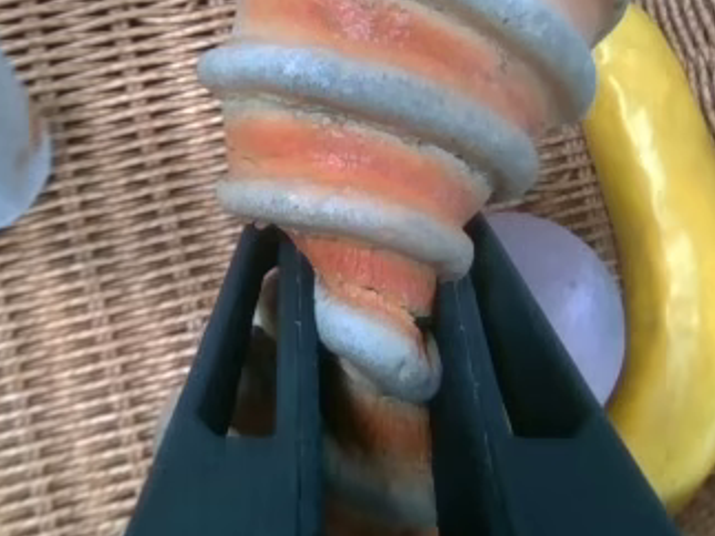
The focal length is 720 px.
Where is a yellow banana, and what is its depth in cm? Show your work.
Pixel: (674, 404)
Endpoints: (652, 21), (690, 496)
Size in pixels = sqrt((690 - 652)^2 + (496 - 21)^2) = 477 px
Physical size: about 15.2 cm
Depth = focal length * physical size / size in pixels = 720 * 15.2 / 477 = 22.9 cm
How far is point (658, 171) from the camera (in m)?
0.227
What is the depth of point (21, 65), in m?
0.229
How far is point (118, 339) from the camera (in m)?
0.225
